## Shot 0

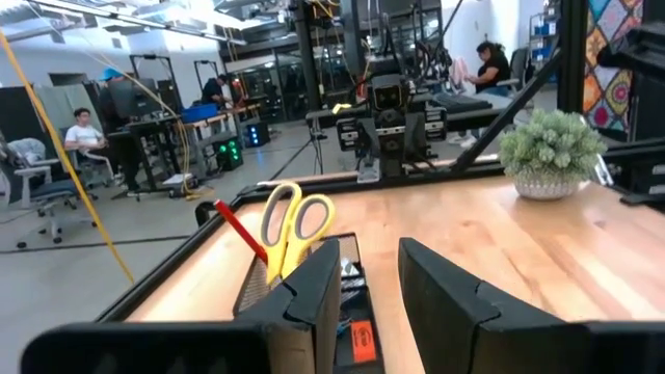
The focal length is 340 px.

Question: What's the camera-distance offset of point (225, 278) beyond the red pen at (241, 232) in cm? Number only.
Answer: 18

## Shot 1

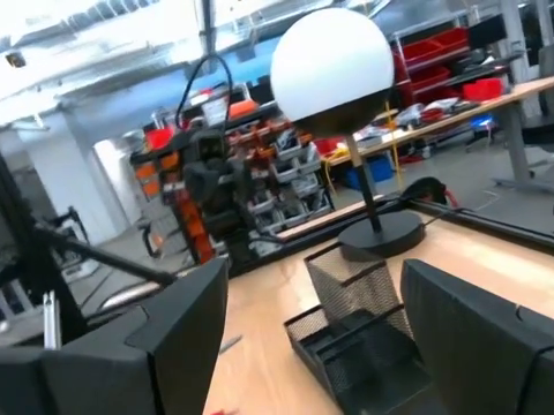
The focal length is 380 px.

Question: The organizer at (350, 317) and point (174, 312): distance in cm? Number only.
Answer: 33

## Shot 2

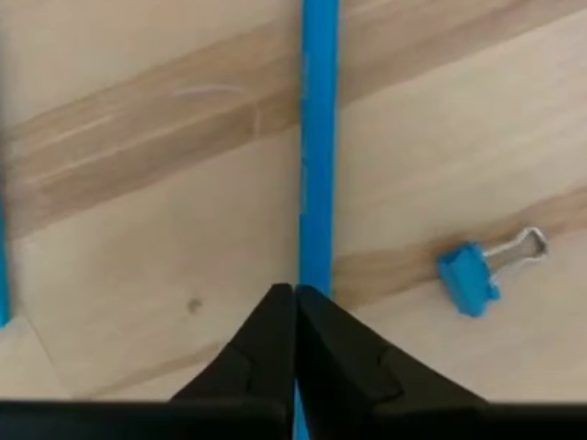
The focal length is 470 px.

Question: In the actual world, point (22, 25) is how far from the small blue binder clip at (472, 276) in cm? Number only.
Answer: 12

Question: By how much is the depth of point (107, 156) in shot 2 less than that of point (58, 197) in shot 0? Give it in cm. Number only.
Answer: 325

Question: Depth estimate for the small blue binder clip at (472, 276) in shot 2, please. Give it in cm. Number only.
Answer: 11

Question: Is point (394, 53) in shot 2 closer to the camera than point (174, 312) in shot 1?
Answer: No.

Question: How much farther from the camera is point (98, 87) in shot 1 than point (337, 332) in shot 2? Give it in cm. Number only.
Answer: 495

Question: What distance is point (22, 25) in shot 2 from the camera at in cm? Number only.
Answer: 10

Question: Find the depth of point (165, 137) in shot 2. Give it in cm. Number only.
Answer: 11

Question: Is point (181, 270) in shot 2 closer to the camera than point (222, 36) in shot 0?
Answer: Yes.

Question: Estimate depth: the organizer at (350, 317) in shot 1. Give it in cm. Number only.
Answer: 37

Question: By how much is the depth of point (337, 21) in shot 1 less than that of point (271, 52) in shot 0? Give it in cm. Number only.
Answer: 462

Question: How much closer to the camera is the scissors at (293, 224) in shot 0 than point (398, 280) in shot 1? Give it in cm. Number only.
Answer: 19

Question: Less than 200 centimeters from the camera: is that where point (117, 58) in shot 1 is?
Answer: No.

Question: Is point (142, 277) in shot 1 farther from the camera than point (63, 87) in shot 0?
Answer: No.

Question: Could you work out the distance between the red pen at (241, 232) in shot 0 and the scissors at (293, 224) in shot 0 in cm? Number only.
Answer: 5

